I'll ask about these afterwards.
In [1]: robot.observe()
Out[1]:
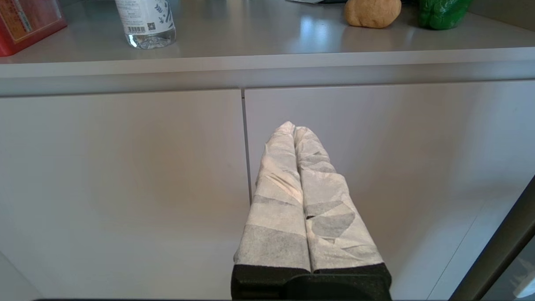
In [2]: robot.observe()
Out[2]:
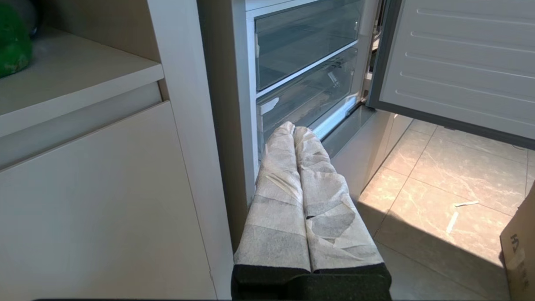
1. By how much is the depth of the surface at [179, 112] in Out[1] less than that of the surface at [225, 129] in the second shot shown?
0.131 meters
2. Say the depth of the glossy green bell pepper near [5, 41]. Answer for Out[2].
0.319 meters
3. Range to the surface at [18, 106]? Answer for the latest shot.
0.256 meters
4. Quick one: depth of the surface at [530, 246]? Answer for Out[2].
1.078 meters
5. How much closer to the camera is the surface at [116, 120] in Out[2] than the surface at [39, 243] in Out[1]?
0.265 meters
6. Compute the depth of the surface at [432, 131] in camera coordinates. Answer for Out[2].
2.001 meters
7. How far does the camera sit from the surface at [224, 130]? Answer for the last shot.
0.535 meters
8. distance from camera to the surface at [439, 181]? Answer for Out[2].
1.656 meters
